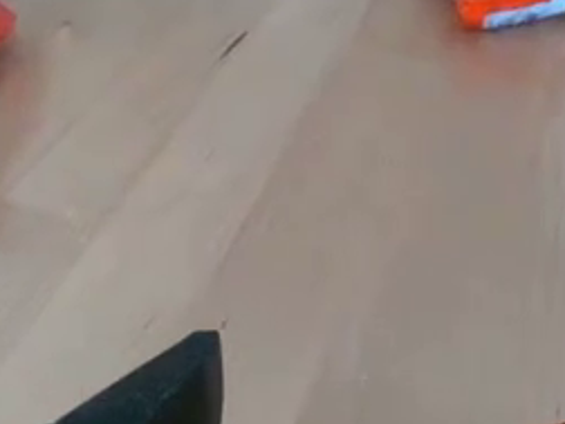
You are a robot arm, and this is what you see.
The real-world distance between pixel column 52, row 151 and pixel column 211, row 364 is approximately 0.223 meters.
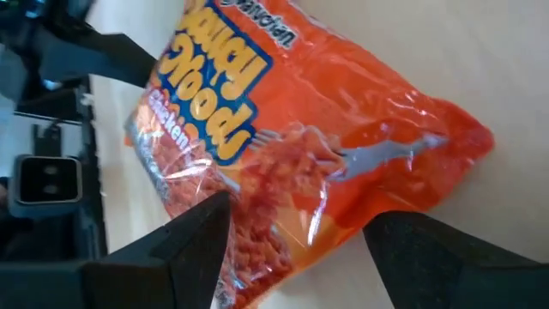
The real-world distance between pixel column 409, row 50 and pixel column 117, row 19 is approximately 0.239 meters.
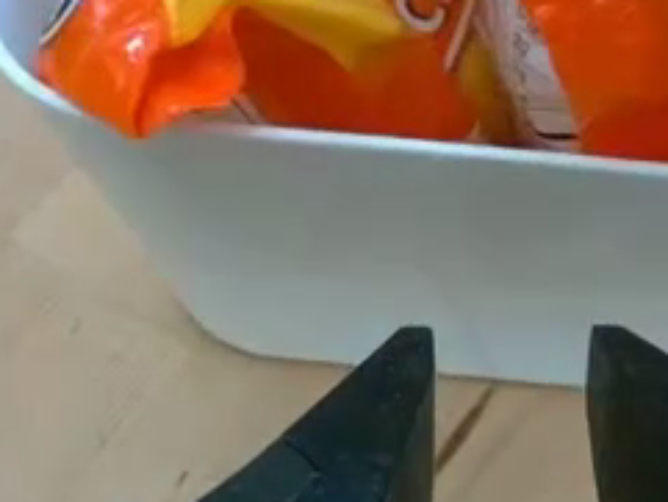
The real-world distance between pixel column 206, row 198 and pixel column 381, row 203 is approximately 0.024 meters.
